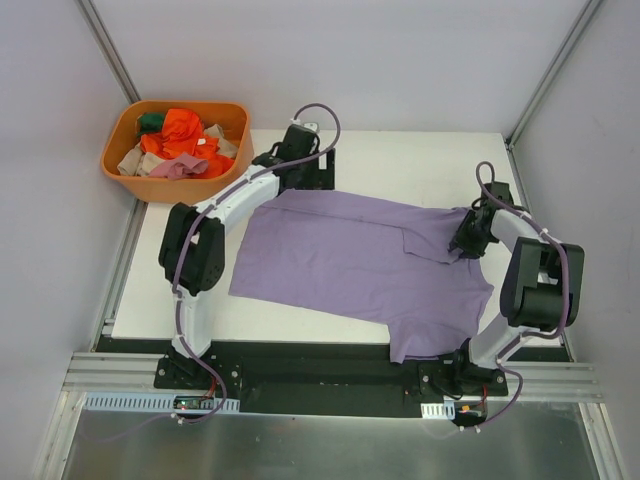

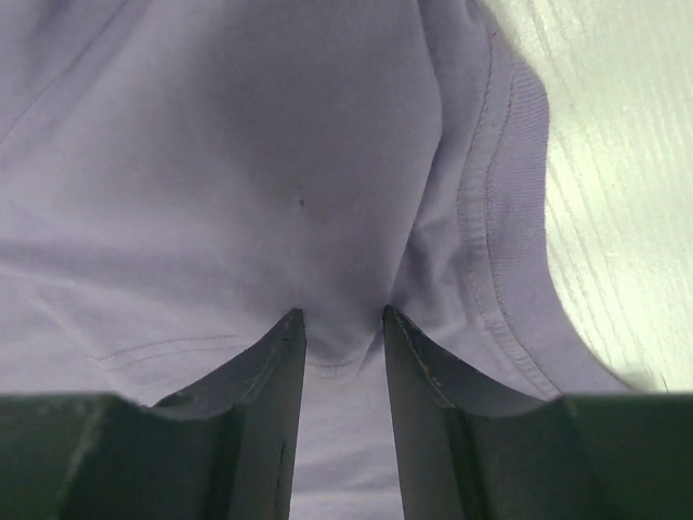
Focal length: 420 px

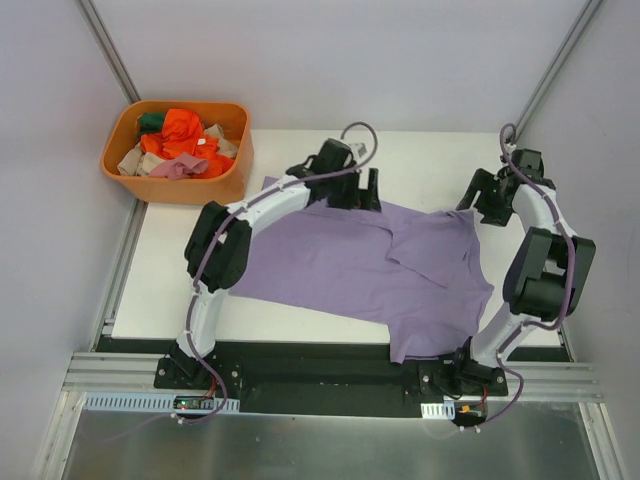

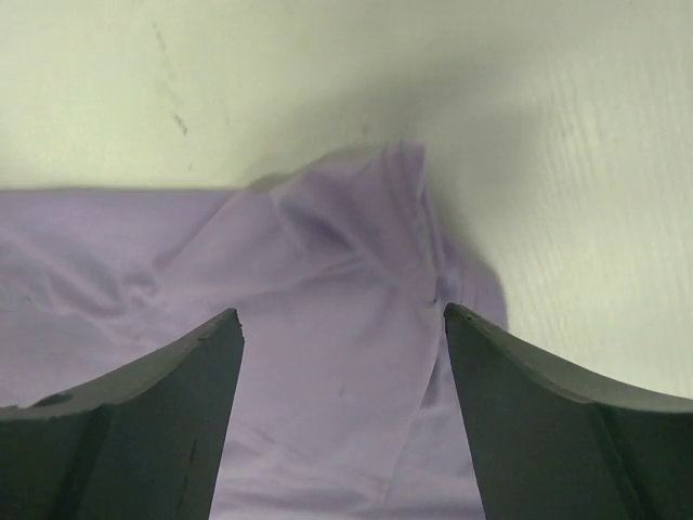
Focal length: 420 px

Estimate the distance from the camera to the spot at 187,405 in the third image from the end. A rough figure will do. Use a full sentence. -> The spot at 187,405 in the third image from the end has a depth from the camera of 3 inches.
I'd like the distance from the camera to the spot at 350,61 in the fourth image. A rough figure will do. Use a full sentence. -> The spot at 350,61 in the fourth image appears at a camera distance of 8 inches.
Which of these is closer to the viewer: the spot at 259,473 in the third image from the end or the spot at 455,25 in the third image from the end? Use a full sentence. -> In the depth comparison of the spot at 259,473 in the third image from the end and the spot at 455,25 in the third image from the end, the closer one is the spot at 259,473 in the third image from the end.
